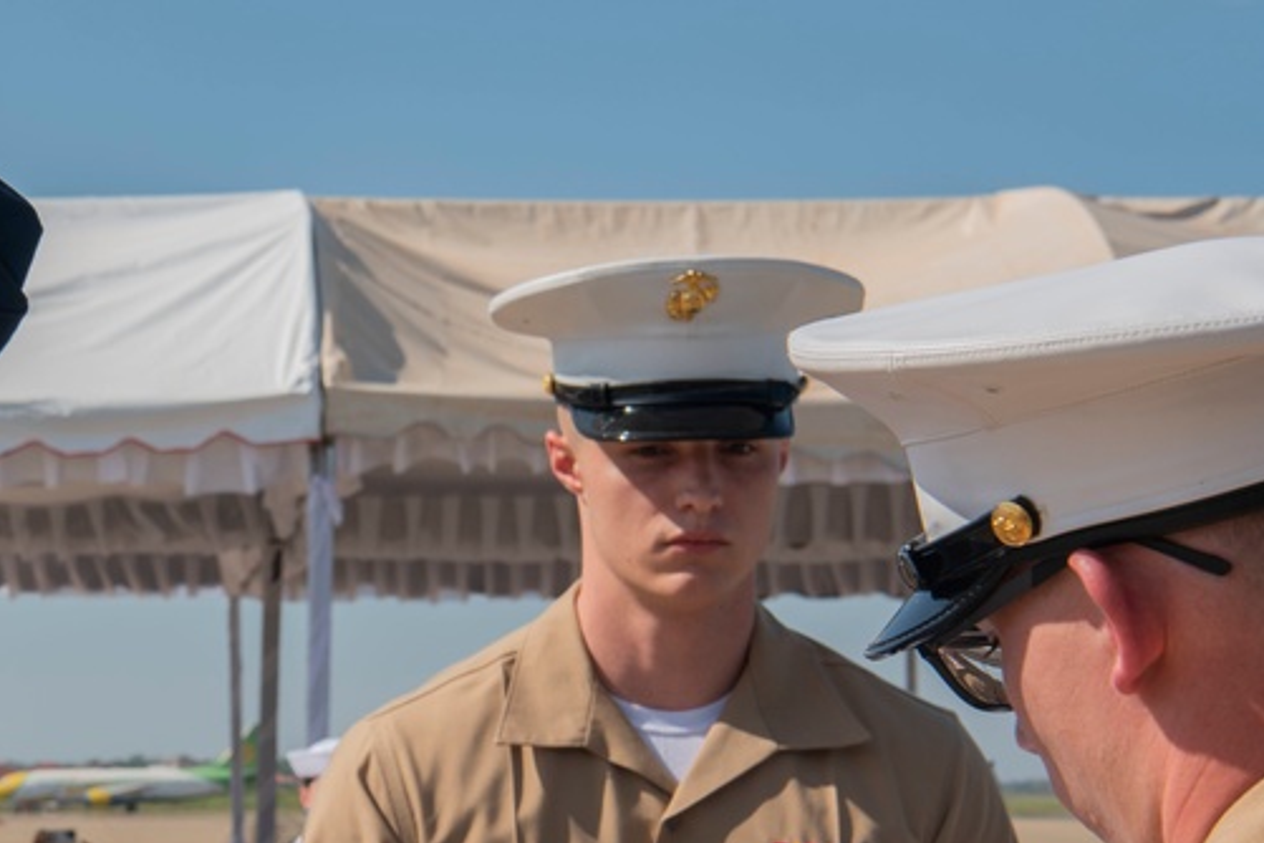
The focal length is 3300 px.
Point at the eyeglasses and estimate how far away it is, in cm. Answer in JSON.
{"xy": [980, 647], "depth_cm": 142.2}
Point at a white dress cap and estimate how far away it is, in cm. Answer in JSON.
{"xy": [674, 319], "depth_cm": 229.1}
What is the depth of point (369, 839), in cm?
219.5
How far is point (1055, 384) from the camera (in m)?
1.323
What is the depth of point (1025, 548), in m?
1.336
